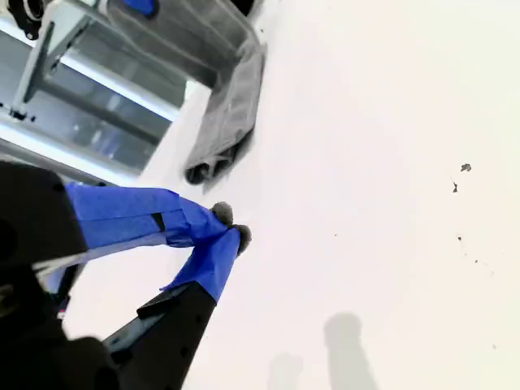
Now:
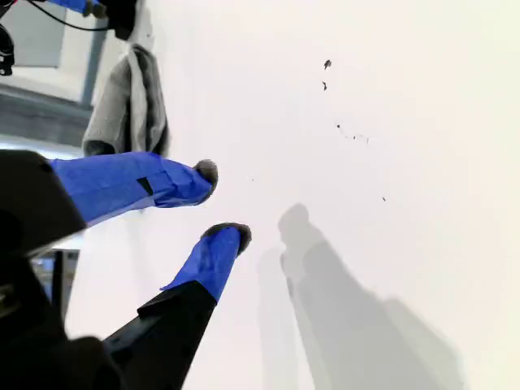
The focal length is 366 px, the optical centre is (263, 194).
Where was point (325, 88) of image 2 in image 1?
[455, 191]
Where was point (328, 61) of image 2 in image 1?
[467, 165]
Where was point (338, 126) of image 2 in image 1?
[459, 238]
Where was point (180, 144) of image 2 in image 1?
[265, 157]
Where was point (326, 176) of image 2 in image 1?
[427, 282]
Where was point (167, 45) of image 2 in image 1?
[279, 50]
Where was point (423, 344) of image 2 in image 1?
out of view
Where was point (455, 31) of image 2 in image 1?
out of view
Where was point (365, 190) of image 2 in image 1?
[471, 323]
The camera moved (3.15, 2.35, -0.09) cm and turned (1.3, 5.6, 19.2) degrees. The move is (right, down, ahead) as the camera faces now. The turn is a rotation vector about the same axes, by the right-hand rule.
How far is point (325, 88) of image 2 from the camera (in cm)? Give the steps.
In image 1: (455, 191)
Lens distortion: small
Without the rotation = (455, 191) rotated by (-1.3, -5.6, -19.2) degrees = (402, 145)
Parallax in x = 402 − 325 = 77 px
Pixels from centre = 402 − 263 = 139 px
Depth = (focal length × move right − pixels from centre × move ahead) ÷ parallax = (366 × 3.15 − 139 × (-0.09)) ÷ 77 = (1152.9 − (-12.51)) ÷ 77 = 1165.41 ÷ 77 = 15.1 cm
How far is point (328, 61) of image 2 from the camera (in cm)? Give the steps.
In image 1: (467, 165)
Lens distortion: small
Without the rotation = (467, 165) rotated by (-1.3, -5.6, -19.2) degrees = (404, 118)
Parallax in x = 404 − 328 = 76 px
Pixels from centre = 404 − 263 = 141 px
Depth = (focal length × move right − pixels from centre × move ahead) ÷ parallax = (366 × 3.15 − 141 × (-0.09)) ÷ 76 = (1152.9 − (-12.69)) ÷ 76 = 1165.59 ÷ 76 = 15.3 cm
